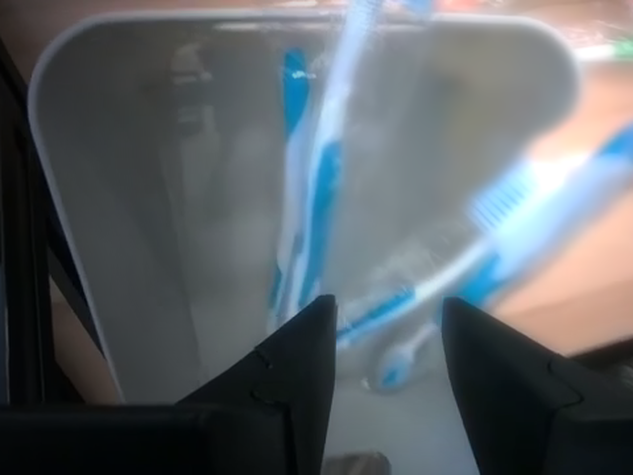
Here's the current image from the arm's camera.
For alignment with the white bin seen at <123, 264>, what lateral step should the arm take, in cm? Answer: 8.5 cm to the left, roughly.
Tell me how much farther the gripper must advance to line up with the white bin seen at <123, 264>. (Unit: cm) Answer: Close to 3.2 cm.
